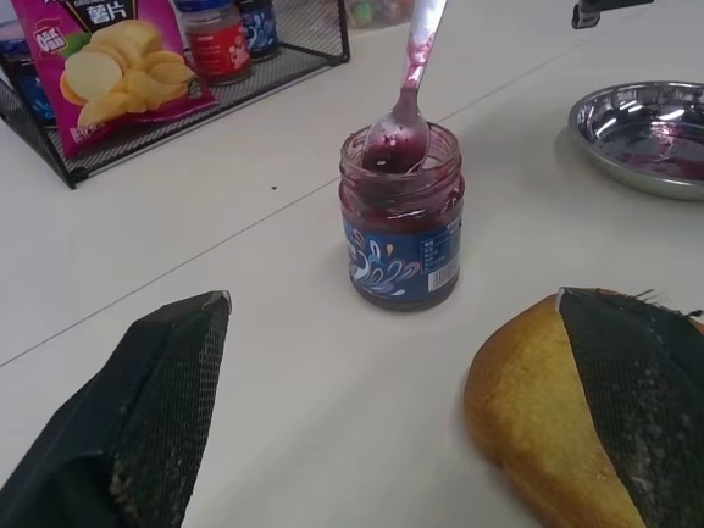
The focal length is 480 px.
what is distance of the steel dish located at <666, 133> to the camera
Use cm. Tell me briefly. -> About 32.7cm from the camera.
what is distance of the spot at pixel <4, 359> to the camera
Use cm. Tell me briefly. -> About 24.4cm from the camera.
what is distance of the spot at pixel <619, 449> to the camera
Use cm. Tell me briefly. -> About 8.0cm from the camera.
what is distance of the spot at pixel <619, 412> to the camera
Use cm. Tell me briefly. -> About 8.0cm from the camera.
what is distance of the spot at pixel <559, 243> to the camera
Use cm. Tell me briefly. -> About 26.3cm from the camera.
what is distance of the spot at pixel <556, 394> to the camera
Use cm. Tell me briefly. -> About 17.7cm from the camera.
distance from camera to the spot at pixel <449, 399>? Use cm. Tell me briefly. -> I'd estimate 20.0cm.
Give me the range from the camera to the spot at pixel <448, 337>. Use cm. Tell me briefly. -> It's 22.4cm away.
